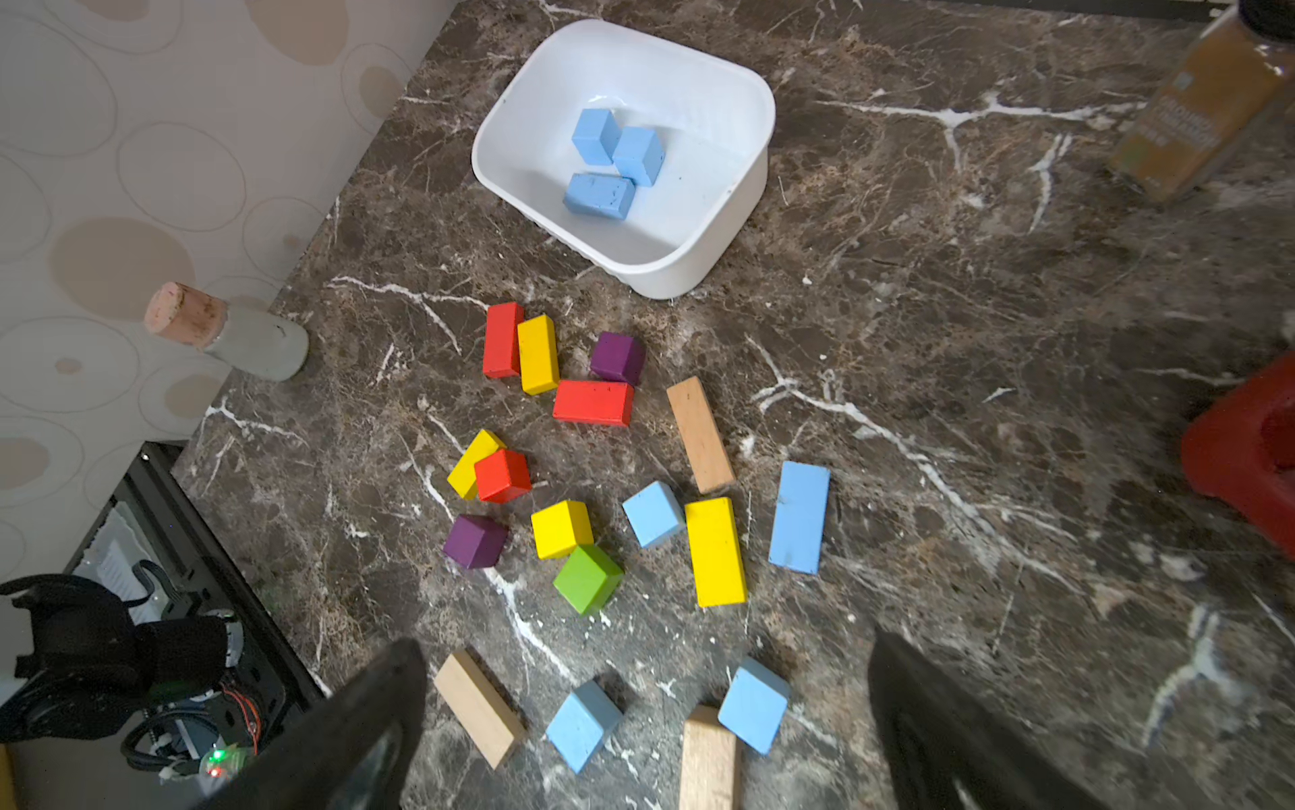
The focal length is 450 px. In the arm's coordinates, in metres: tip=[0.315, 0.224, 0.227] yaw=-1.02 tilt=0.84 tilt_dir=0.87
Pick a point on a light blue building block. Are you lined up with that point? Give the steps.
Light blue building block: pixel (802, 491)
Going straight down, the gripper lands at: (757, 597)
Error right in the image ≈ 0.033 m
Error up in the image ≈ 0.060 m
Image right, in the arm's axes = (cos(yaw), sin(yaw)) = (cos(-1.02), sin(-1.02)) = (0.523, -0.852)
Image up, in the arm's axes = (-sin(yaw), cos(yaw)) = (0.852, 0.523)
Move = error right × image right + error up × image up = 0.033 × (0.523, -0.852) + 0.060 × (0.852, 0.523) = (0.068, 0.003) m
Target = tip + move = (0.315, 0.224) + (0.068, 0.003) = (0.383, 0.227) m
Length of the move = √(0.068² + 0.003²) = 0.068 m
Lined up (within 0.02 m)? 0.068 ≥ 0.02, so no
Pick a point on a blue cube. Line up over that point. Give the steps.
Blue cube: pixel (587, 718)
Going straight down, the gripper lands at: (757, 597)
Error right in the image ≈ -0.104 m
Error up in the image ≈ -0.065 m
Image right, in the arm's axes = (cos(yaw), sin(yaw)) = (cos(-1.02), sin(-1.02)) = (0.523, -0.852)
Image up, in the arm's axes = (-sin(yaw), cos(yaw)) = (0.852, 0.523)
Move = error right × image right + error up × image up = -0.104 × (0.523, -0.852) + (-0.065) × (0.852, 0.523) = (-0.110, 0.055) m
Target = tip + move = (0.315, 0.224) + (-0.110, 0.055) = (0.205, 0.279) m
Length of the move = √((-0.110)² + 0.055²) = 0.123 m
Already lined up (within 0.02 m)? 0.123 ≥ 0.02, so no
